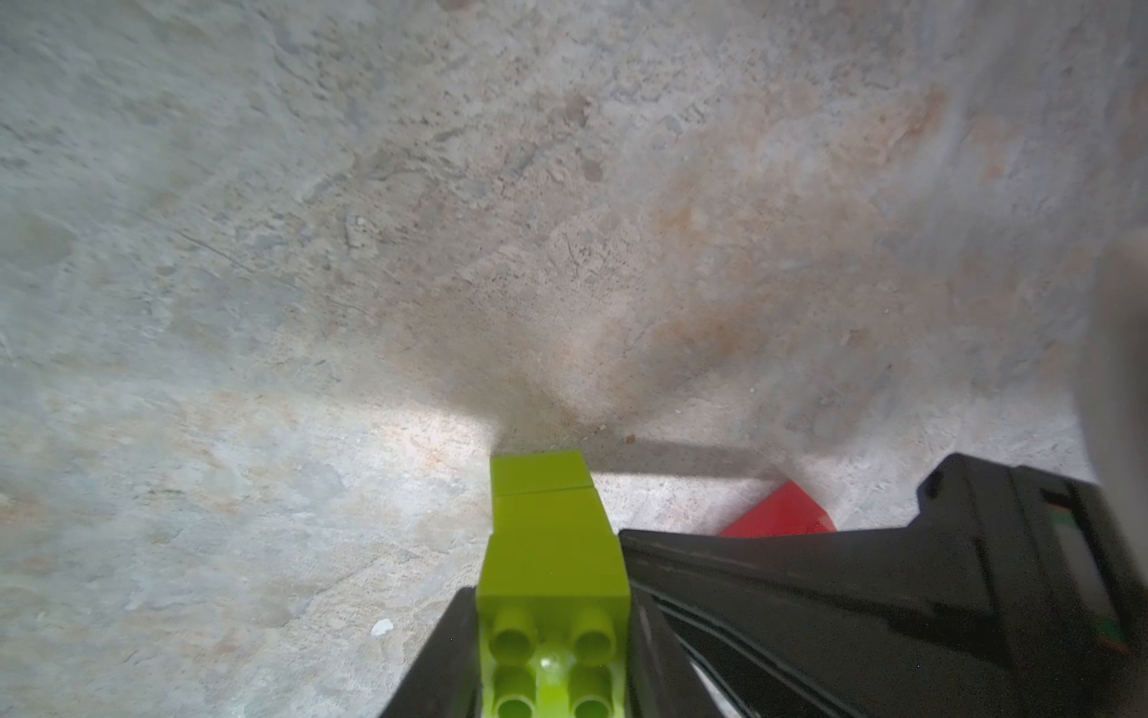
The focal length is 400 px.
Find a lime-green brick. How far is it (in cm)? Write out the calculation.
Location: (552, 596)
Opposite edges: (479, 584), (628, 584)
Apparent size = 628 - 479 = 149 px
True size: about 3.1 cm
Distance = focal length * true size / apparent size = 400 * 3.1 / 149 = 8.3 cm
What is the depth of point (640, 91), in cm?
9.9
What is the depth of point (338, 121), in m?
0.091
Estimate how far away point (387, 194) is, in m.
0.098
